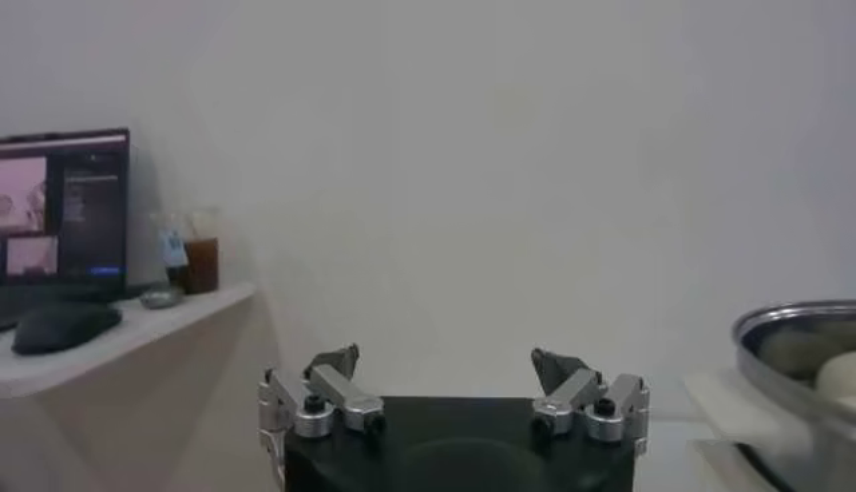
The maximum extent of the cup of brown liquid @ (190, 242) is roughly 12.2 cm.
